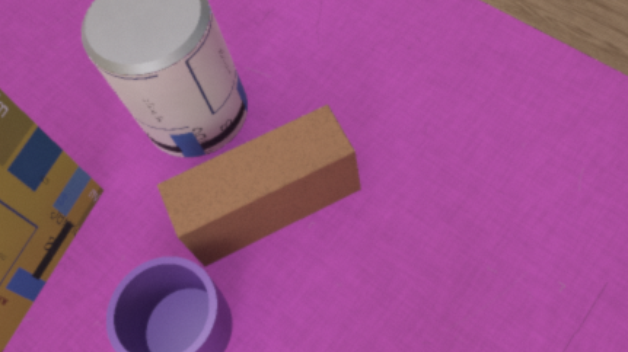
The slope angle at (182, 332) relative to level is 0 degrees.
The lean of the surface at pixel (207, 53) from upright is 0 degrees.
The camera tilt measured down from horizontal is 64 degrees.
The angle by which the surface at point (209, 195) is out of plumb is 90 degrees.
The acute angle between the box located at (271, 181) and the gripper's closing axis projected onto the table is 26 degrees.
